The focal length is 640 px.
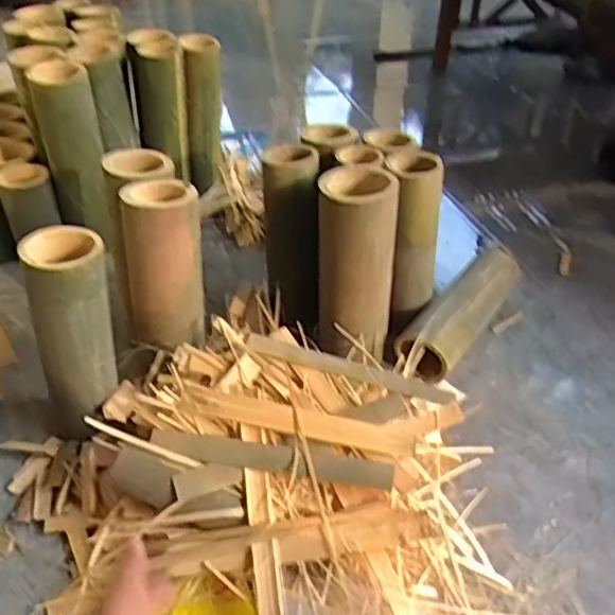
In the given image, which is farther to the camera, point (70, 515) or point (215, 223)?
point (215, 223)

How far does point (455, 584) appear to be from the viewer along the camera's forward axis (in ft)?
2.18

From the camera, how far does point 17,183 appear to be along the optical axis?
1.07 meters

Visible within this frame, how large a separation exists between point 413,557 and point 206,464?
24.5cm

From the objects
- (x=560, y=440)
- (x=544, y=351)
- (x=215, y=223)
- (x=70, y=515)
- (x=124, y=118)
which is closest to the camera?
(x=70, y=515)

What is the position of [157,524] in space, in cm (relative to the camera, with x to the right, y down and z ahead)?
(-16.1, 23.3, 68.3)

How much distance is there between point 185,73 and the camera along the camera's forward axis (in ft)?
3.56

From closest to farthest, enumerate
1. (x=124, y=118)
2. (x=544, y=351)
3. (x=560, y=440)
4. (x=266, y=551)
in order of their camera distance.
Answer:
(x=266, y=551) → (x=560, y=440) → (x=544, y=351) → (x=124, y=118)

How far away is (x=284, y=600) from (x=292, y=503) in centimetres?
9.8

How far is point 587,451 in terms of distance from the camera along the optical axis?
2.732ft

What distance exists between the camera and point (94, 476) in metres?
0.75

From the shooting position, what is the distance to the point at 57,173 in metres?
1.07

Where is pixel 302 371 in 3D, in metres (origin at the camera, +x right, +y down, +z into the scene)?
(-0.006, 0.080, 0.796)

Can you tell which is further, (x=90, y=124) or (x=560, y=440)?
(x=90, y=124)

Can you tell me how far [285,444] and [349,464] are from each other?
77 millimetres

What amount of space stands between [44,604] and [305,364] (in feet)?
1.27

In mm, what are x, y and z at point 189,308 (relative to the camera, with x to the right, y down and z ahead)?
(-158, 1, 849)

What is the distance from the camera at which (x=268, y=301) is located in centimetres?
100.8

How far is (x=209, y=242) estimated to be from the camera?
1219mm

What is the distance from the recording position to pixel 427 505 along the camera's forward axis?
718 mm

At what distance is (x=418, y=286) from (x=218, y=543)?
491 millimetres

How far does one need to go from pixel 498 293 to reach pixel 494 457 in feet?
1.06

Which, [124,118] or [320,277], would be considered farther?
[124,118]
